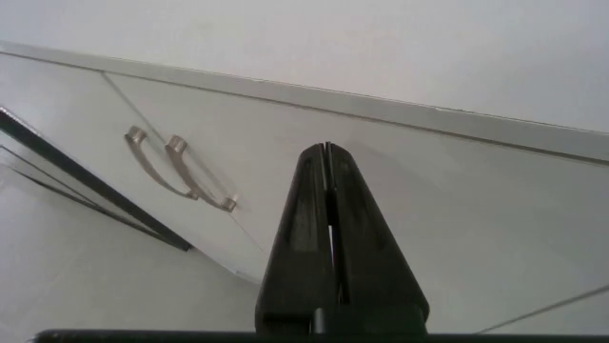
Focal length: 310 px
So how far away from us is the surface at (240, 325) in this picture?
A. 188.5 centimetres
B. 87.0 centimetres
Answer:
B
